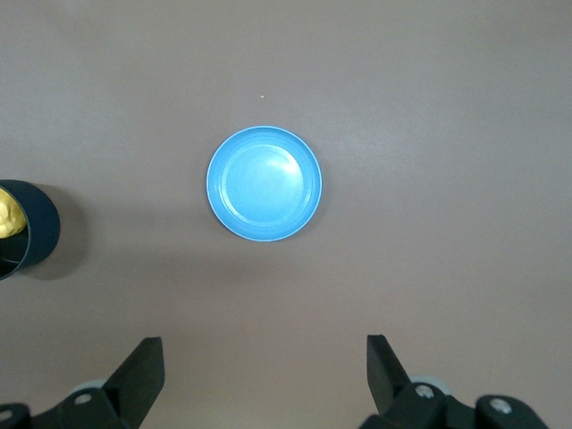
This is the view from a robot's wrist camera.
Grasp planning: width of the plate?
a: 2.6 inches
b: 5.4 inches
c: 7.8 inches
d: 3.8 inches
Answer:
c
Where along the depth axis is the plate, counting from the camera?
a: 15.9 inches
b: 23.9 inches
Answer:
b
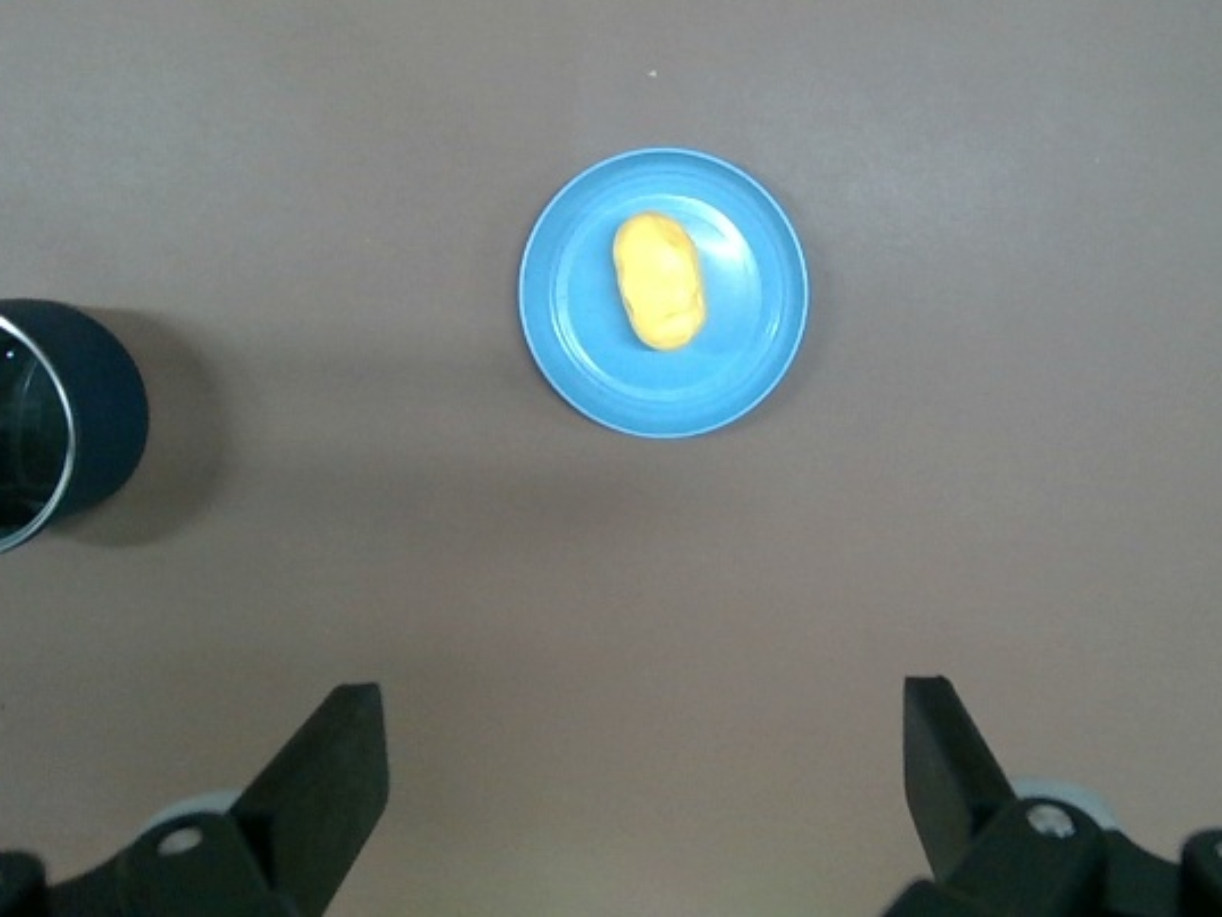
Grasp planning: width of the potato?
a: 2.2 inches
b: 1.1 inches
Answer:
a
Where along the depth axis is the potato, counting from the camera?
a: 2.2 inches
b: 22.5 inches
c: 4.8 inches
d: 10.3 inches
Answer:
b
